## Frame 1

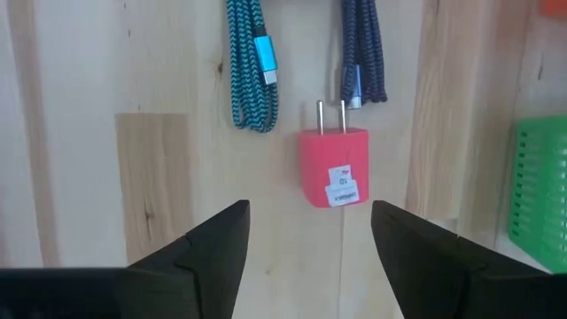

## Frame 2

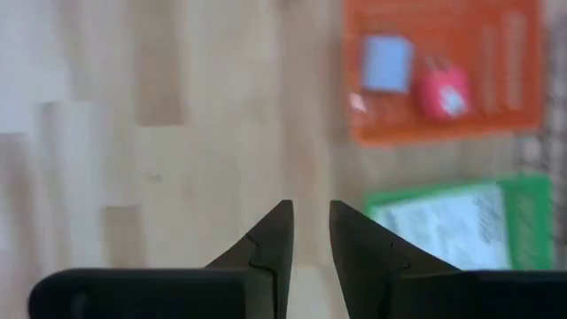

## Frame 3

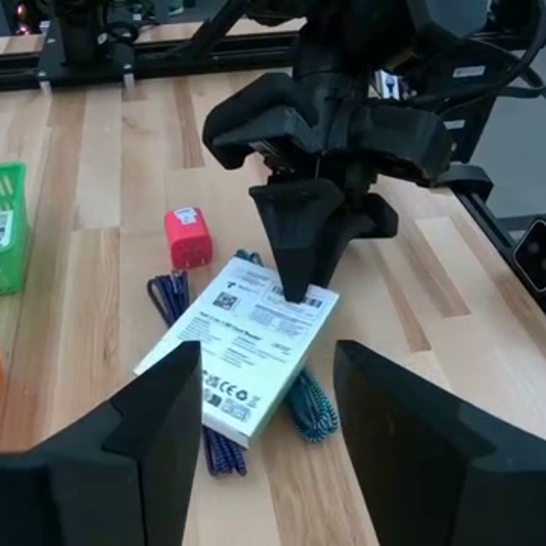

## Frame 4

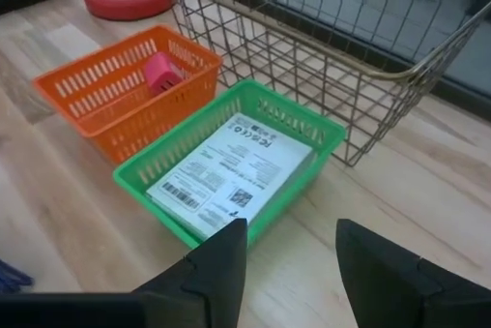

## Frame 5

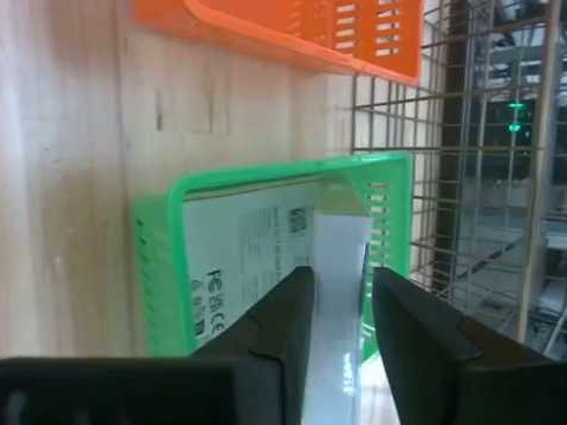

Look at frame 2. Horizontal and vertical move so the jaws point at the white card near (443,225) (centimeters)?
Correction is 13.0 cm to the right and 8.6 cm down.

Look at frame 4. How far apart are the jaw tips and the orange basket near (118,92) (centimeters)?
That's about 33.0 cm.

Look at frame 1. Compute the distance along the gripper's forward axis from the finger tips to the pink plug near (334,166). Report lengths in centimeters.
I'd say 3.9 cm.

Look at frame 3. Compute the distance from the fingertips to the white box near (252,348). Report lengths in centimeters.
Distance is 19.3 cm.

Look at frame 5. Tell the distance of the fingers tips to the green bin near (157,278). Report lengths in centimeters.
Around 7.0 cm to the green bin near (157,278).

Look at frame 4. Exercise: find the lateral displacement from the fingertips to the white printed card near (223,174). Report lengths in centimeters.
Approximately 4.3 cm to the left.

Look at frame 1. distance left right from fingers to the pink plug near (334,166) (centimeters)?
It comes to 1.4 cm to the right.

